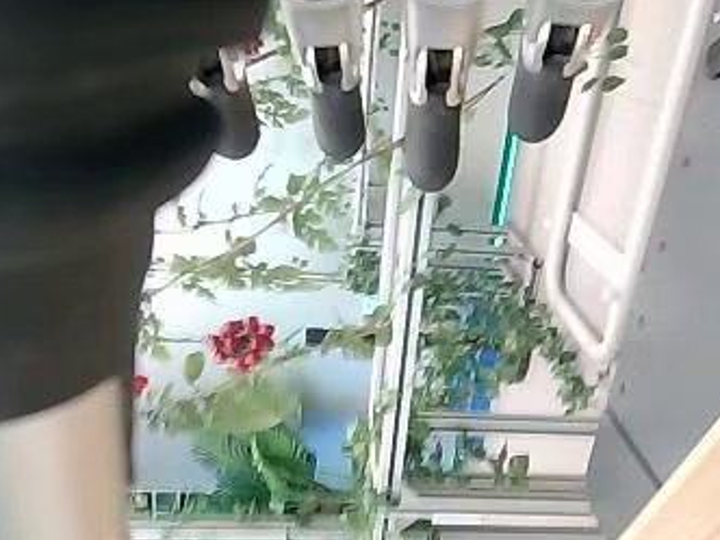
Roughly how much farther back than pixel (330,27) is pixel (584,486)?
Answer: About 0.876 metres
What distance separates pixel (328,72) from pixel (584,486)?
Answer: About 1.004 metres
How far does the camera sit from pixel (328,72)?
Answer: About 0.181 metres
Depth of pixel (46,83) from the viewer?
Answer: About 0.050 metres
